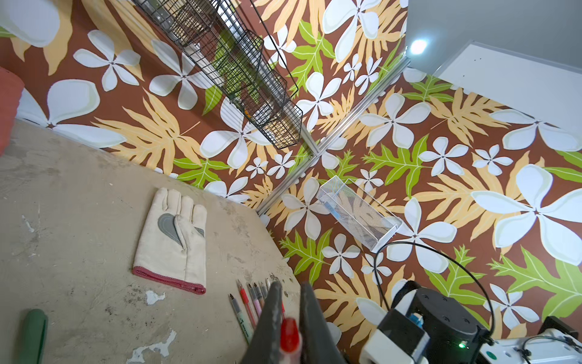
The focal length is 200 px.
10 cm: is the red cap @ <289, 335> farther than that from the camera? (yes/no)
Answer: no
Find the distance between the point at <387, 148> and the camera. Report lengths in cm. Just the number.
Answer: 83.0
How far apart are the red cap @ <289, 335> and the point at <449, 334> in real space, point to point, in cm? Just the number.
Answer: 22.0
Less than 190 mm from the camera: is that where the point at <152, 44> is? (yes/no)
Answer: no
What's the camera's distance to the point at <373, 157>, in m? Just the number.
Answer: 0.844
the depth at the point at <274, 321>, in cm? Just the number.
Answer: 7.0
